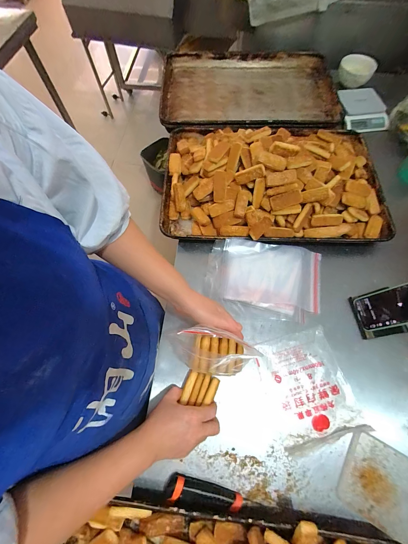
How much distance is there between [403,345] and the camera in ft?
1.77

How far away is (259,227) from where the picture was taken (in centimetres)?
57.9

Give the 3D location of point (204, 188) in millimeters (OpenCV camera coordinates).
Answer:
(0, -218, 618)

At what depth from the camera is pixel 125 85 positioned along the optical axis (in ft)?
6.64

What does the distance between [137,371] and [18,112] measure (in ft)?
1.16

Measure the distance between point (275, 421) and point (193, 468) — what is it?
181 mm

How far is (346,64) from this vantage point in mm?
914

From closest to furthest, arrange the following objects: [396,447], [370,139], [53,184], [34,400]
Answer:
[34,400] < [53,184] < [396,447] < [370,139]

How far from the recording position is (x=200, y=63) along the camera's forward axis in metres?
0.94

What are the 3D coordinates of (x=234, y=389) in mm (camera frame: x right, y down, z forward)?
(65, 250, 505)

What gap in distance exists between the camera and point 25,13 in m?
1.24

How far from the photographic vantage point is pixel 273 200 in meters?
0.59

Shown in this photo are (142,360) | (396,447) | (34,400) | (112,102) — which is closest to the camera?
(34,400)

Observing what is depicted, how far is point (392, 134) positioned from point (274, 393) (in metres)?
0.92

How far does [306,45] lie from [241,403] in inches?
56.40

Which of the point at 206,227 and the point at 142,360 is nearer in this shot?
the point at 142,360

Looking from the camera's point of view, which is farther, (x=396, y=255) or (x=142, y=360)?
(x=396, y=255)

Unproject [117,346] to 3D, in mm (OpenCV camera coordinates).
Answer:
(-124, 106, 338)

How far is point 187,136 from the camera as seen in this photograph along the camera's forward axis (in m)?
0.77

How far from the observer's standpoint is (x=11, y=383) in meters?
0.14

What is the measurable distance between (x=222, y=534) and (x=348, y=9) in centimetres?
156.1

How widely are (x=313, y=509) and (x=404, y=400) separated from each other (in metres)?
0.28

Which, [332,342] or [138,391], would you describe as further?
[332,342]
